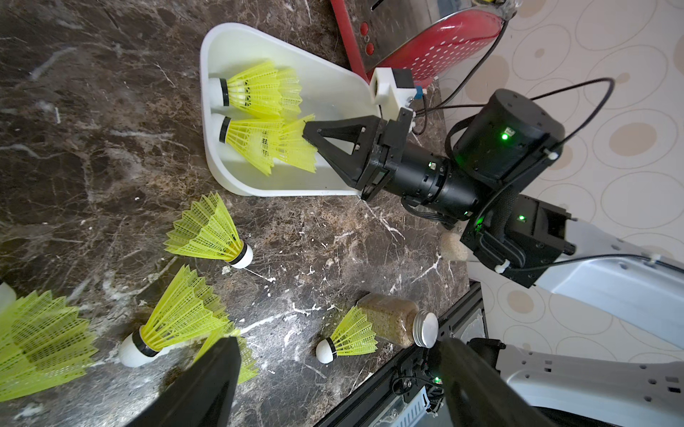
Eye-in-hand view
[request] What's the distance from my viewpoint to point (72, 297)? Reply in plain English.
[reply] 19.2 centimeters or so.
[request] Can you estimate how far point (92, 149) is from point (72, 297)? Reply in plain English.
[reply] Estimated: 11.7 centimeters.
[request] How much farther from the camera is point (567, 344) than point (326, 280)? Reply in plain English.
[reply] Looks like 22.0 centimeters.
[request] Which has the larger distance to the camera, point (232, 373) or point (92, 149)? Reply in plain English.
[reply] Point (92, 149) is more distant.
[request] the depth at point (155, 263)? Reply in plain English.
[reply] 22.8 centimeters or so.
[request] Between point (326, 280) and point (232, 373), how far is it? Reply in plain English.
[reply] Just about 26.7 centimeters.
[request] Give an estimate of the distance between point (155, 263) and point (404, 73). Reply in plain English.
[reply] 33.0 centimeters or so.
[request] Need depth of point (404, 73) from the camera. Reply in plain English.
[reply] About 28.7 centimeters.
